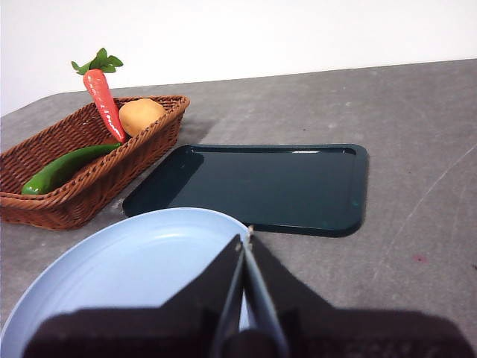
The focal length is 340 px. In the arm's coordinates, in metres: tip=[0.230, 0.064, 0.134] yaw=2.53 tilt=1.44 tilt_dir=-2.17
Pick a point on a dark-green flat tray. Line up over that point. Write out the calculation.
Dark-green flat tray: pixel (261, 183)
Where the gripper would land: below the image
Error right in the image ≈ 0.006 m
Error up in the image ≈ 0.245 m
Image right, in the arm's axes = (cos(yaw), sin(yaw)) = (cos(2.53), sin(2.53)) = (-0.819, 0.574)
Image up, in the arm's axes = (-sin(yaw), cos(yaw)) = (-0.574, -0.819)
Move = error right * image right + error up * image up = 0.006 * (-0.819, 0.574) + 0.245 * (-0.574, -0.819) = (-0.146, -0.197) m
Target = tip + move = (0.230, 0.064) + (-0.146, -0.197) = (0.084, -0.133) m
Distance to move = sqrt((-0.146)^2 + (-0.197)^2) = 0.245 m
Lined up before moving (within 0.02 m)? 0.245 >= 0.02, so no
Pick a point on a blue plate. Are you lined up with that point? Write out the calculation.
Blue plate: pixel (149, 260)
Where the gripper would land: below the image
Error right in the image ≈ -0.106 m
Error up in the image ≈ 0.148 m
Image right, in the arm's axes = (cos(yaw), sin(yaw)) = (cos(2.53), sin(2.53)) = (-0.819, 0.574)
Image up, in the arm's axes = (-sin(yaw), cos(yaw)) = (-0.574, -0.819)
Move = error right * image right + error up * image up = -0.106 * (-0.819, 0.574) + 0.148 * (-0.574, -0.819) = (0.002, -0.182) m
Target = tip + move = (0.230, 0.064) + (0.002, -0.182) = (0.232, -0.118) m
Distance to move = sqrt(0.002^2 + (-0.182)^2) = 0.182 m
Lined up (within 0.02 m)? 0.182 >= 0.02, so no
